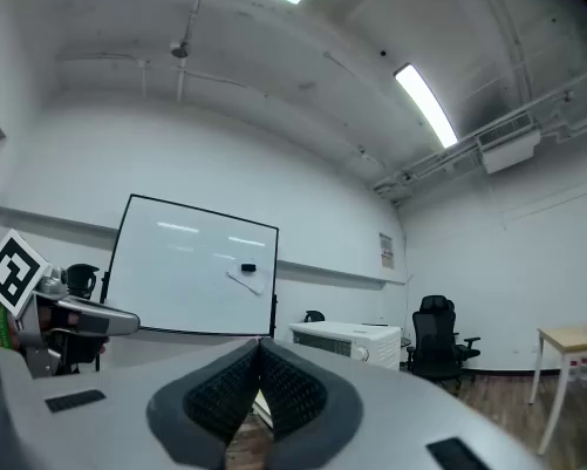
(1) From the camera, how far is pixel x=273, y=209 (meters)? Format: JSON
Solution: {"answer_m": 1.708}
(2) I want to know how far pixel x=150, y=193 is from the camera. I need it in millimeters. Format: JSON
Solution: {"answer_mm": 1111}
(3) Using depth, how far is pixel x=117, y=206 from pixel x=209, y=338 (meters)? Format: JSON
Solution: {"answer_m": 1.271}
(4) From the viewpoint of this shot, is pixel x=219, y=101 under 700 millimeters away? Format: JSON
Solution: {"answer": false}
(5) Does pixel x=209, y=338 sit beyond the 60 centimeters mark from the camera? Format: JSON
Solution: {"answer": true}
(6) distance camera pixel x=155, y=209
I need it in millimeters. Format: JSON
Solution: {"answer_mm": 976}
